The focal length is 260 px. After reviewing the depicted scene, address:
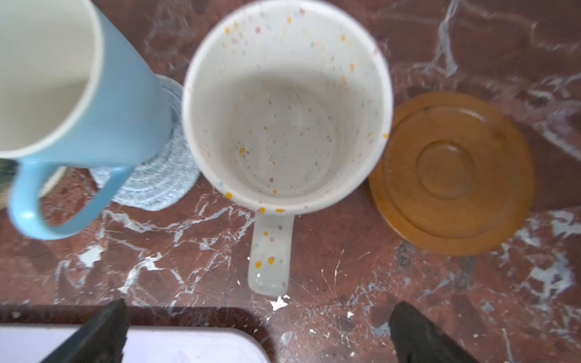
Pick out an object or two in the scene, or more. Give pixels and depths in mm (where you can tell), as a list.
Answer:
- white mug (287, 104)
- blue mug (22, 59): 127 mm
- vacant wooden coaster (452, 172): 207 mm

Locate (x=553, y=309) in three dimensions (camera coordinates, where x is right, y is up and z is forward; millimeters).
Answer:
(175, -79, 212)

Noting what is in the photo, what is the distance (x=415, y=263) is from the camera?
0.693ft

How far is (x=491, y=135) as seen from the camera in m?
0.21

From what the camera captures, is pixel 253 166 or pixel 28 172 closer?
pixel 28 172

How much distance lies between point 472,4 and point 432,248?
0.18 metres

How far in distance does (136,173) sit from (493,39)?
0.980ft

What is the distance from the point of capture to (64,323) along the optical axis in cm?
20.0

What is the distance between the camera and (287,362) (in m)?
0.20

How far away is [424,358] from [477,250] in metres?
0.14

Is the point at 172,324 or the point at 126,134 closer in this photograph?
the point at 126,134

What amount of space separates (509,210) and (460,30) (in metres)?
0.13

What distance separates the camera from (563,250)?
0.706 ft

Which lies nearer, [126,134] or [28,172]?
[28,172]

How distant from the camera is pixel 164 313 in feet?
0.67

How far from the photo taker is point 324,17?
11.8cm

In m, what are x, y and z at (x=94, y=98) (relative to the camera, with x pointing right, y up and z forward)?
(-0.085, 0.034, 0.103)

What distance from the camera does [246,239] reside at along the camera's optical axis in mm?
209
